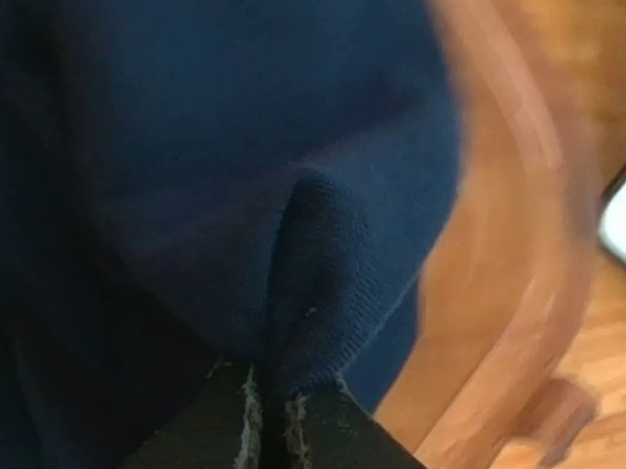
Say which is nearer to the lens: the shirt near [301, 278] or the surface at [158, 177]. shirt near [301, 278]
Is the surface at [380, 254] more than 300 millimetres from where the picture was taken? no
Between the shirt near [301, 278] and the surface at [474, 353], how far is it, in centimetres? 28.3
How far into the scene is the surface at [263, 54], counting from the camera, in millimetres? 171
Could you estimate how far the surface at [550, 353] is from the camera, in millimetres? 386
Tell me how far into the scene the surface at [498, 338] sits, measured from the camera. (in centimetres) 39.2
